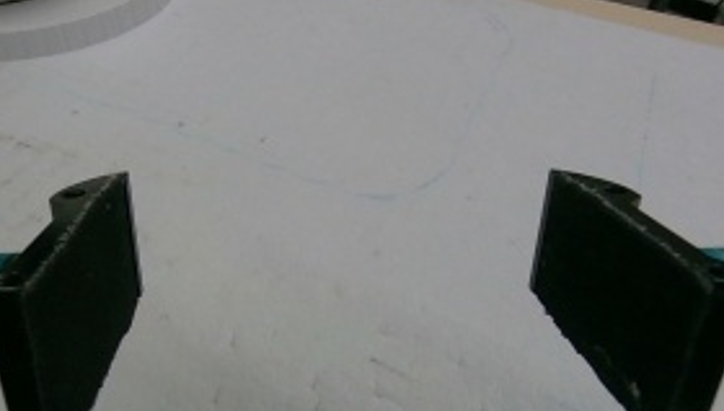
Query: I need to know: is the point at (616, 334) nearer the camera than the point at (427, 378) is?
Result: yep
Query: Of the point at (267, 24) and the point at (585, 264), which sits deeper in the scene?
Result: the point at (267, 24)
Query: how far away is the point at (11, 189) from the camera in this shot
Result: 20.2 centimetres
Query: Which one is closer up, the point at (629, 55) or the point at (140, 122)?
Result: the point at (140, 122)
Query: Between the point at (11, 189) and the point at (629, 55), how far is it?
Result: 30.1 centimetres
